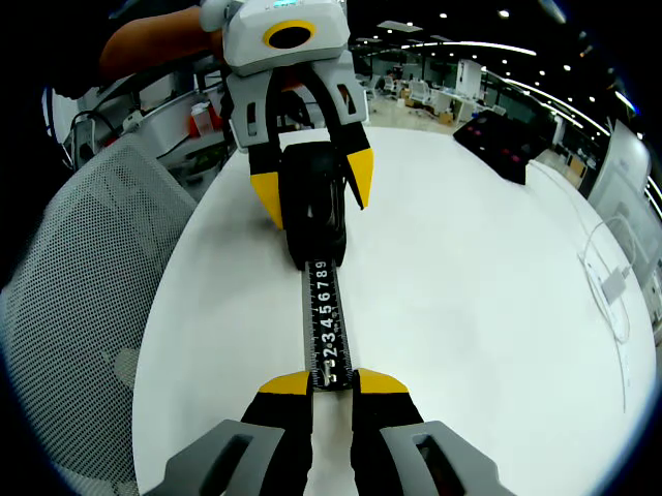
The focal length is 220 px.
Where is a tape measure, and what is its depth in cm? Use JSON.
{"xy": [327, 361], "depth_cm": 11.7}
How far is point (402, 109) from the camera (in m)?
3.093
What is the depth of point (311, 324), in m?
0.137
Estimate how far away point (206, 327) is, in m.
0.147
